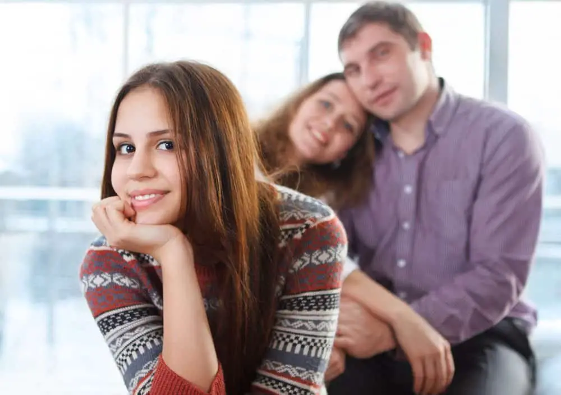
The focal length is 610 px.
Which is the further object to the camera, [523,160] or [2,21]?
[2,21]

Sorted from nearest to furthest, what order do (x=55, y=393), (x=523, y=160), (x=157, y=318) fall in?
(x=157, y=318), (x=523, y=160), (x=55, y=393)

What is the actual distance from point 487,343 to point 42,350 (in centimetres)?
114

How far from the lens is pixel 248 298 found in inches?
41.1

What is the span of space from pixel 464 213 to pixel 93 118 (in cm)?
98

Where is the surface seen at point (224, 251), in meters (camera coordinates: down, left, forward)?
(0.09, 0.09, 1.02)

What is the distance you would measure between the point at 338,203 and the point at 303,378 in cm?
47

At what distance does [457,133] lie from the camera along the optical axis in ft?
4.34

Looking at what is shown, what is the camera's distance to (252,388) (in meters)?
1.05

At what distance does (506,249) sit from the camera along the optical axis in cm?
129

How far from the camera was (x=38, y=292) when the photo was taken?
1646 mm

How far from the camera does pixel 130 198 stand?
3.21 ft

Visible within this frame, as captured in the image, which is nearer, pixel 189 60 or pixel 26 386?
pixel 189 60

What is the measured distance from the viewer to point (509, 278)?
1.29 metres

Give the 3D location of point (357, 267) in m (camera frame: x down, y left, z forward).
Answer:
(0.15, -0.17, 1.34)

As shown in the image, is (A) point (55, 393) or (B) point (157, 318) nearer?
(B) point (157, 318)

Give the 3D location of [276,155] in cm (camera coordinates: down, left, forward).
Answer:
(-9, 1, 135)

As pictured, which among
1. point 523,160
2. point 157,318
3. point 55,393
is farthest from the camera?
point 55,393

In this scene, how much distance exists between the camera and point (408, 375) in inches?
51.6

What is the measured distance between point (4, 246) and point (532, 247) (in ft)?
4.45

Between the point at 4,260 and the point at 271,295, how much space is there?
96 cm

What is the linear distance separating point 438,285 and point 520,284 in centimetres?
17

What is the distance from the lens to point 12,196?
167cm
